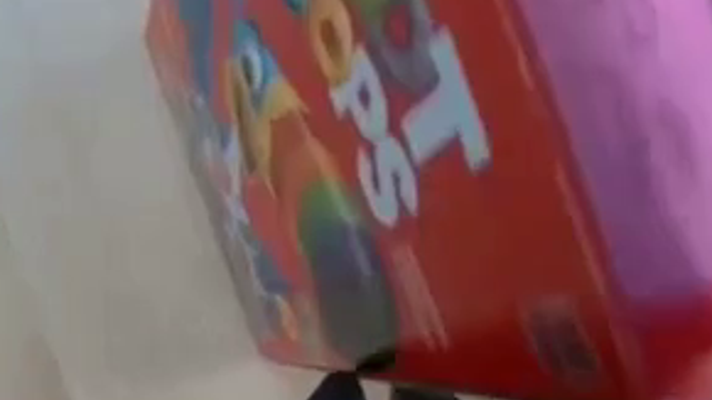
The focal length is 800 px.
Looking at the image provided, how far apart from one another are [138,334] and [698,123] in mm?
124

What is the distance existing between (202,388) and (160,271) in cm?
2.5

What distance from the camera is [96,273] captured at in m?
0.155

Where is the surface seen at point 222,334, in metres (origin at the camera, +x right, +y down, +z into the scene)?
(-0.028, 0.028, 0.161)

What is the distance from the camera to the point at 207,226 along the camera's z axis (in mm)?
163

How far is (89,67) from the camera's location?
16.1cm

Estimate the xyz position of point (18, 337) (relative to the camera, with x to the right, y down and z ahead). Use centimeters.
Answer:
(-8.3, 3.4, 18.9)

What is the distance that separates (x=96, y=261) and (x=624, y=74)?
123 mm

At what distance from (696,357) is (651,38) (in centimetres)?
2.2

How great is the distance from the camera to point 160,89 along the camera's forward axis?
0.536 ft

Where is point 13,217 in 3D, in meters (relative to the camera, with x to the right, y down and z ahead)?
(-0.067, 0.003, 0.152)

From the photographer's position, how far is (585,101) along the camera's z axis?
57mm

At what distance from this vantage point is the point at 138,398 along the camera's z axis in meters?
0.154

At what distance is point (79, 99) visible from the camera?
159 millimetres

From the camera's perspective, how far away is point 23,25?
158 millimetres

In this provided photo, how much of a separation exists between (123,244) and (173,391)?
3.1 cm

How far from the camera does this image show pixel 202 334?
6.28 inches
